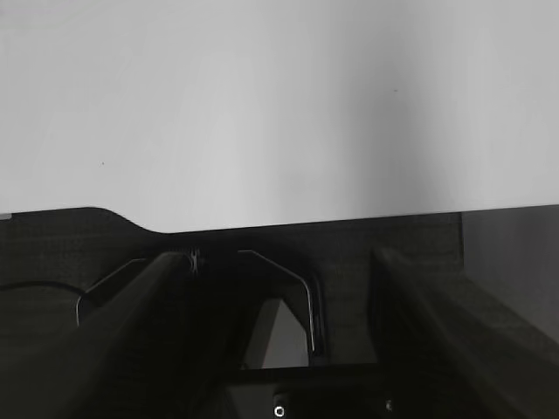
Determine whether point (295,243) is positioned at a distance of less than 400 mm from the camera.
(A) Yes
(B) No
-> (B)
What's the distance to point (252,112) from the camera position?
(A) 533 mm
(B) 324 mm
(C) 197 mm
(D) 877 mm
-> (B)
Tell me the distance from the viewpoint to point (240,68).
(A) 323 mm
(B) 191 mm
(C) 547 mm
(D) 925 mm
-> (A)
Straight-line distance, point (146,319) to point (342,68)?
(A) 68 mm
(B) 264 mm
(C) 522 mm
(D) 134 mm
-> (B)
